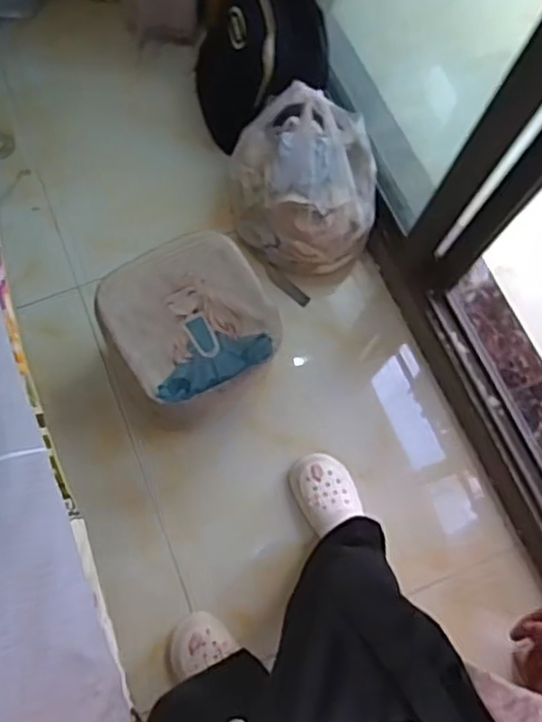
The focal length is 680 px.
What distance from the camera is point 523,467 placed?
127.9 centimetres

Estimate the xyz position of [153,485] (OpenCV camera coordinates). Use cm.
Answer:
(-22.1, 22.8, 128.0)

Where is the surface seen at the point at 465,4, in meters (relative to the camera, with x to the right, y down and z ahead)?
(0.532, -0.980, 1.834)

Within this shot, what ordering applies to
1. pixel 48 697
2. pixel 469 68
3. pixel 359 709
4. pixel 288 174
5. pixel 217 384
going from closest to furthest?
pixel 359 709, pixel 48 697, pixel 217 384, pixel 288 174, pixel 469 68

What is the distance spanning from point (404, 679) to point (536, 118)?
0.688 m

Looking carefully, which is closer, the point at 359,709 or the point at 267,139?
the point at 359,709

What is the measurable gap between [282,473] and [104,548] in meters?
0.349

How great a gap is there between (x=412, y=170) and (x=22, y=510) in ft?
3.674

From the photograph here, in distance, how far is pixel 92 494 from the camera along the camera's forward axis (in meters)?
1.236

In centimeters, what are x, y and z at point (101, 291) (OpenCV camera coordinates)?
(-27.9, -11.5, 109.0)

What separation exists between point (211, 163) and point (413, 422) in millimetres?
1690

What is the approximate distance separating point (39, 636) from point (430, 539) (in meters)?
0.842

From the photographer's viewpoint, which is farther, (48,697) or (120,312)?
(120,312)

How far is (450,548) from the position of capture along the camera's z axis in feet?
4.562

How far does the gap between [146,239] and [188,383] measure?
495mm

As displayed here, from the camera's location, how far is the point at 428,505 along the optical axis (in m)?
1.436

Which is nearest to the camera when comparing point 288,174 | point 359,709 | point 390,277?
point 359,709

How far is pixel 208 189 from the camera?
148.2cm

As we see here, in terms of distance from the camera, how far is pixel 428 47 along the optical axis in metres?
1.878

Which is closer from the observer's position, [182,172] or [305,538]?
[305,538]

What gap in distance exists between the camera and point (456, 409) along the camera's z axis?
4.404ft

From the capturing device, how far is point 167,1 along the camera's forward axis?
4.343 feet

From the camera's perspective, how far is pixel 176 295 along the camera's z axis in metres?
1.108
